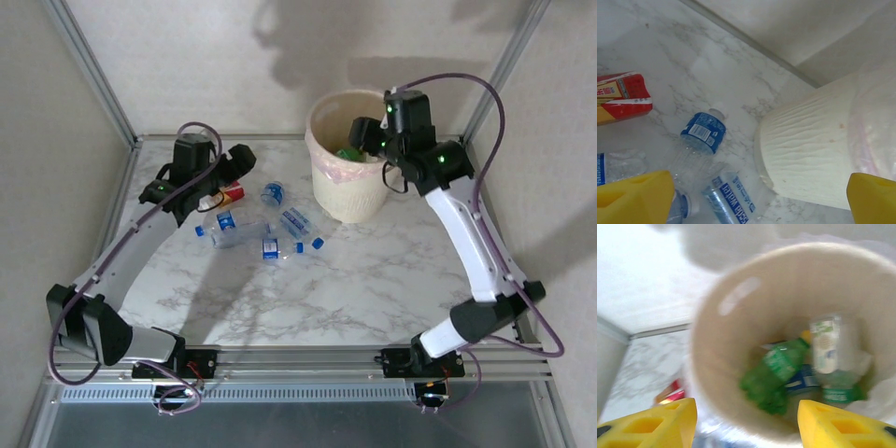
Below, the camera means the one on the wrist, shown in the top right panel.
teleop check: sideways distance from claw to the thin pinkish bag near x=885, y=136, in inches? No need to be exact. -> right 5
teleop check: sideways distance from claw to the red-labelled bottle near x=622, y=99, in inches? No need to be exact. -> left 7
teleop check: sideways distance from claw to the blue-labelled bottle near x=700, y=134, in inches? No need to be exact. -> left 4
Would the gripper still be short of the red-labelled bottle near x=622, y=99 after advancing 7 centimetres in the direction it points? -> yes
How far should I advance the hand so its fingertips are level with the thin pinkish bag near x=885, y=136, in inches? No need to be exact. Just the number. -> 4
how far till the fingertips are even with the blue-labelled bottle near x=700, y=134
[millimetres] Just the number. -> 181
